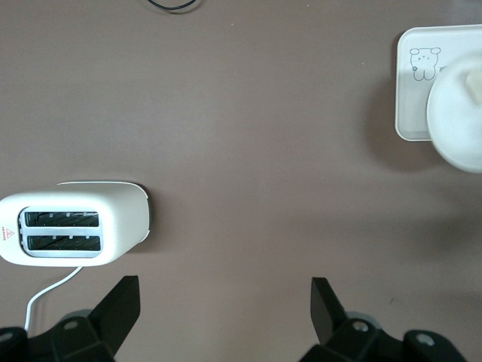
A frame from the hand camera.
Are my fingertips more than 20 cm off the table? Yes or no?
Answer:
yes
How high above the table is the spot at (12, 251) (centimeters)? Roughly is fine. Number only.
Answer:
14
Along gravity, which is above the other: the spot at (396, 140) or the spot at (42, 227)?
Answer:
spot at (42, 227)
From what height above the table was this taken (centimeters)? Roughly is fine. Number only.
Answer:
62
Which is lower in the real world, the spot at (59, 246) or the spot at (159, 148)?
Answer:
spot at (159, 148)
